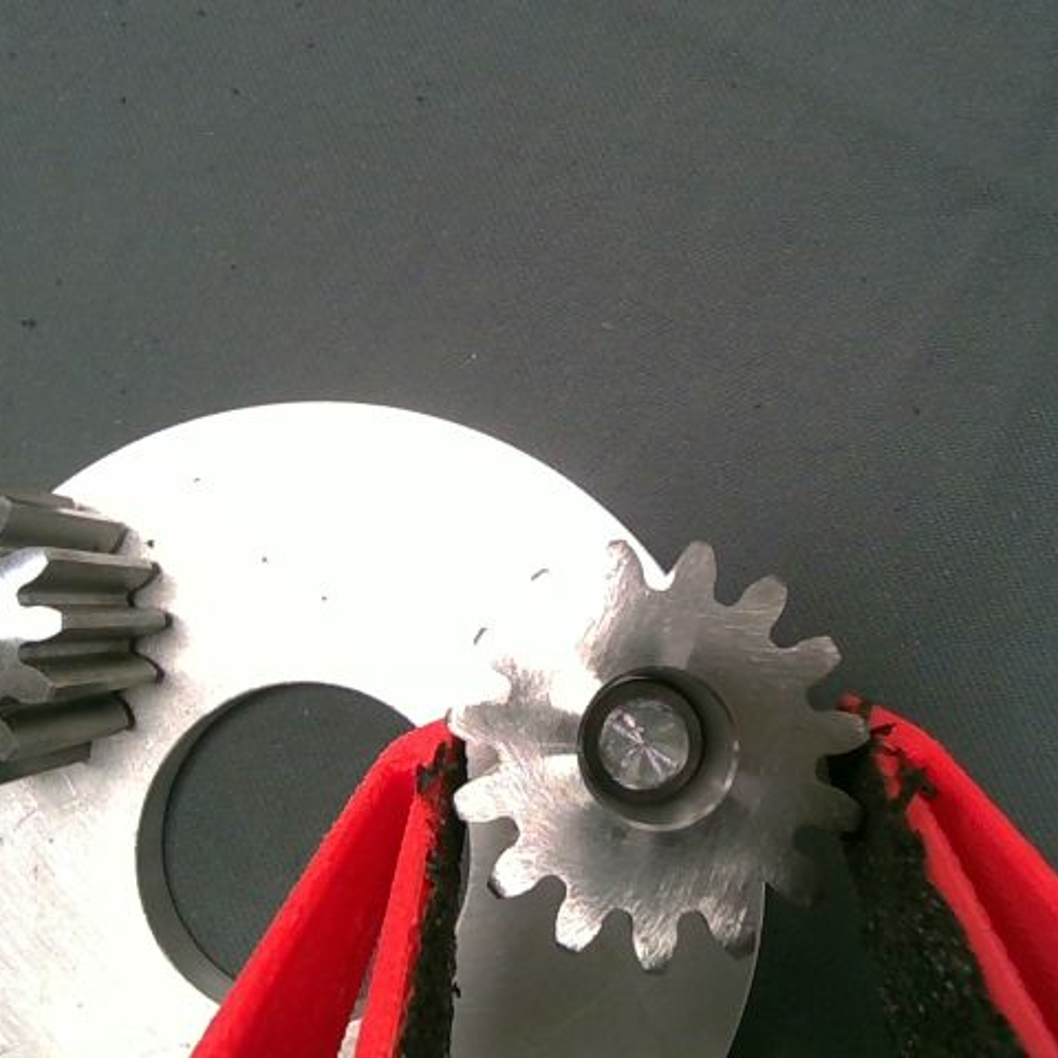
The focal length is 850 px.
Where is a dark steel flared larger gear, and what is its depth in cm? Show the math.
Pixel: (657, 772)
Edges: (555, 935), (765, 580)
Apparent size = sqrt((765 - 555)^2 + (935 - 580)^2) = 412 px
True size: about 3.9 cm
Depth = focal length * true size / apparent size = 850 * 3.9 / 412 = 8.0 cm
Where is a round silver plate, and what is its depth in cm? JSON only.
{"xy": [314, 530], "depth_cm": 13.0}
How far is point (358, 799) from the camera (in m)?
0.079
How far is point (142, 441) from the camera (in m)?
0.132
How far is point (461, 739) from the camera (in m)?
0.086
